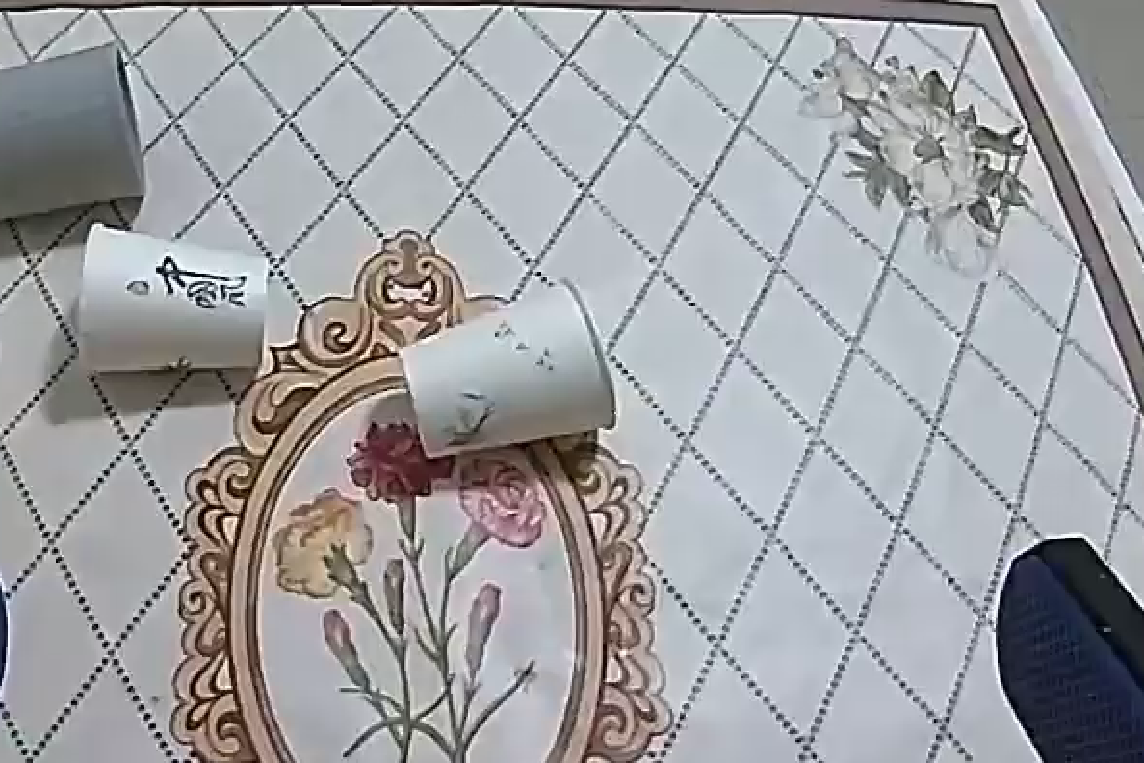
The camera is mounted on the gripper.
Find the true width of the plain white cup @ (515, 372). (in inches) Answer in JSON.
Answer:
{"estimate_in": 2.5}
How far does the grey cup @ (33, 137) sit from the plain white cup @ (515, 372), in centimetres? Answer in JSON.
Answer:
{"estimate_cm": 28.2}
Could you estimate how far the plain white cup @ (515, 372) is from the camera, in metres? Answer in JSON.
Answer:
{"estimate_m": 0.535}
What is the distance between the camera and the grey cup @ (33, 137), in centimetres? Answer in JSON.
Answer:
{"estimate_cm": 59.3}
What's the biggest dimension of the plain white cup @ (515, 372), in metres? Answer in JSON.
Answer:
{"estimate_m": 0.090}
